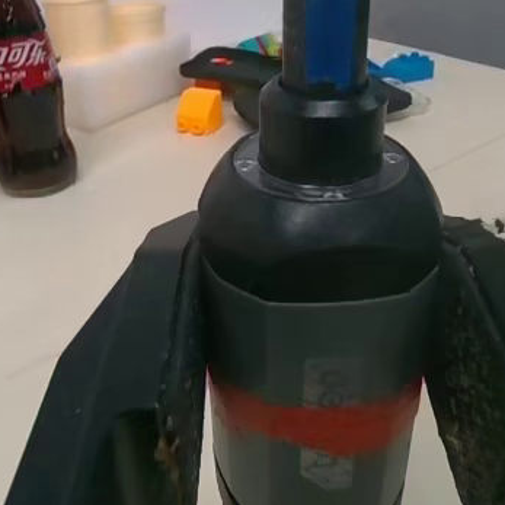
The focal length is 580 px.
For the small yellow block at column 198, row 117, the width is 39 millimeters.
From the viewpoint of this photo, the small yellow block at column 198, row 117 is 506 millimeters away.
